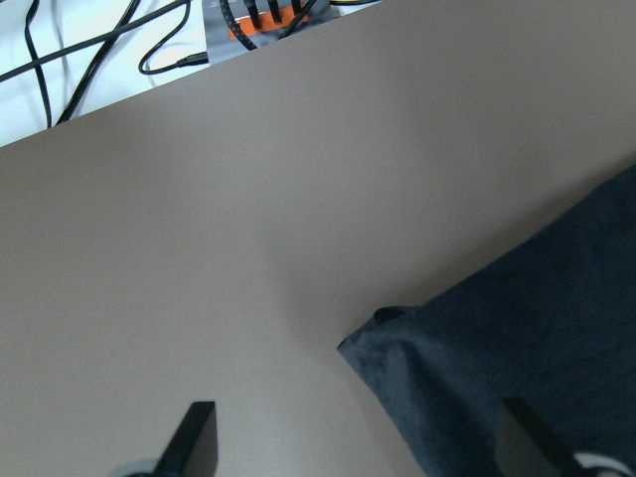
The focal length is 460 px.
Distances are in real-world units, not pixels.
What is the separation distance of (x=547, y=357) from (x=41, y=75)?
1.328ft

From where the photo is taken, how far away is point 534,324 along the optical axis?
236 mm

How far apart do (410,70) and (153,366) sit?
22.9cm

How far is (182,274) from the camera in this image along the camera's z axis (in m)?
0.268

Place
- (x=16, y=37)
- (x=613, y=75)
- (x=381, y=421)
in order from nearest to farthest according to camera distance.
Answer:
(x=381, y=421) < (x=613, y=75) < (x=16, y=37)

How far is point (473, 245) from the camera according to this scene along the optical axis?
0.834 feet

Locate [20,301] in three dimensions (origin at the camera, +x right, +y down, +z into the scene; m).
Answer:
(-0.177, 0.036, 0.274)

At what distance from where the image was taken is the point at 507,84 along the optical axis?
0.273 metres

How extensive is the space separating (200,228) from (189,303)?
45 mm

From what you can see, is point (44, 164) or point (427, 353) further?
point (44, 164)

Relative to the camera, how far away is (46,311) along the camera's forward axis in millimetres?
271

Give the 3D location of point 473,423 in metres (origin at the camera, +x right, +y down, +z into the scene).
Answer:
(0.077, 0.091, 0.229)

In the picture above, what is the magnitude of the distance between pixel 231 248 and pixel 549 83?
0.210 metres

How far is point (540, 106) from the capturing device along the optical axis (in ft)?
0.879

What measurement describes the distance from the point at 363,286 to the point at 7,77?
312 millimetres

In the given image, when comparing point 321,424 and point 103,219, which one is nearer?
point 321,424

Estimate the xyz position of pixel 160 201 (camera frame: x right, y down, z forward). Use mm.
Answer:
(-96, -24, 281)

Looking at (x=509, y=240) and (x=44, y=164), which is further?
(x=44, y=164)

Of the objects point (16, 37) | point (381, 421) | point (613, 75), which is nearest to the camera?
point (381, 421)

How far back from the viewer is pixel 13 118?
0.367 meters

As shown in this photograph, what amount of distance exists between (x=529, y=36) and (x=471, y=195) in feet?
0.354

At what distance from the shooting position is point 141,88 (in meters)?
0.358

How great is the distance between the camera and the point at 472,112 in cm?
27.2
